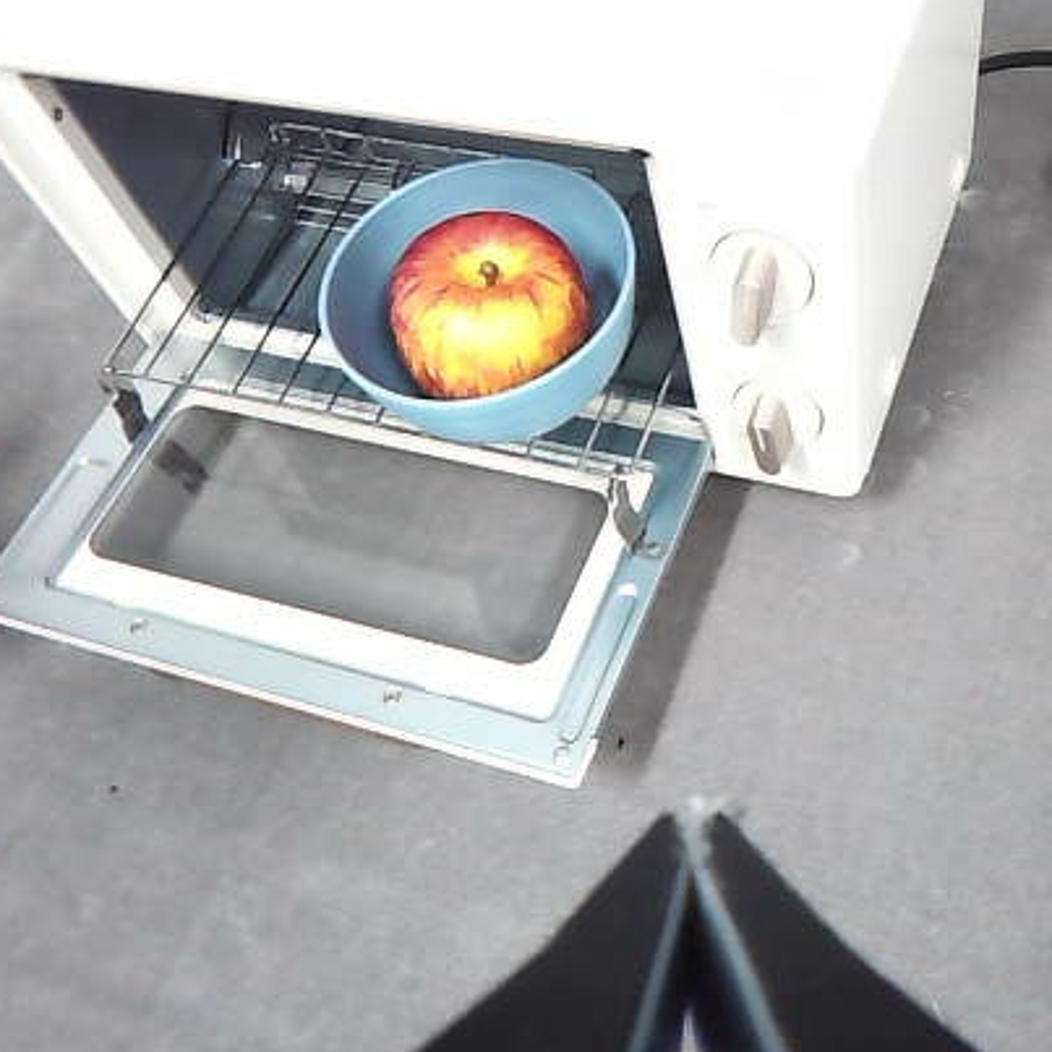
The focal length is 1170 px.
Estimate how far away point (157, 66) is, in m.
0.403
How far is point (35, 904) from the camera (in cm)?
48.5
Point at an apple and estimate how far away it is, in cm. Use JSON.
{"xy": [486, 285], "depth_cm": 41.7}
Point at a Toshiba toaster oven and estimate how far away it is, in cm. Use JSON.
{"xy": [249, 528], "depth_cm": 56.7}
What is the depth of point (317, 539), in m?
0.559
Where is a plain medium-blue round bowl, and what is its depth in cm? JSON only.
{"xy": [552, 194], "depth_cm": 44.8}
